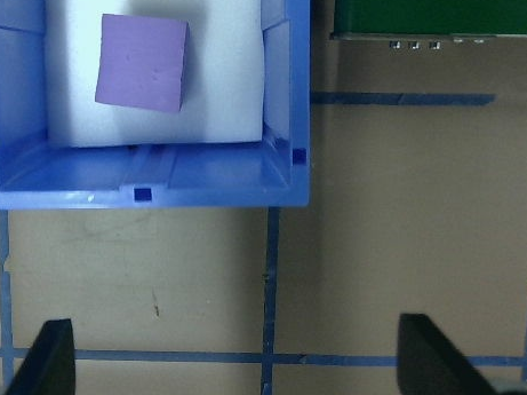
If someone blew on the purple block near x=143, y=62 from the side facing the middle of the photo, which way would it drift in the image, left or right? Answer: left
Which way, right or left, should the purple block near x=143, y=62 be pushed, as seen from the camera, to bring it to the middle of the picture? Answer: right
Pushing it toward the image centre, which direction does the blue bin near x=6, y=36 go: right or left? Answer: right
